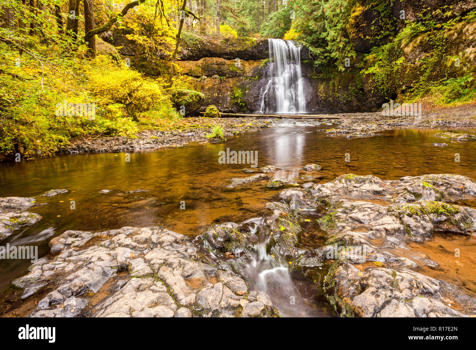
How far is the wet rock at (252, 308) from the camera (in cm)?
173.1
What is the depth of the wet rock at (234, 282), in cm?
209.0
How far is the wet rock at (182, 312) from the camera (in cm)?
165.4
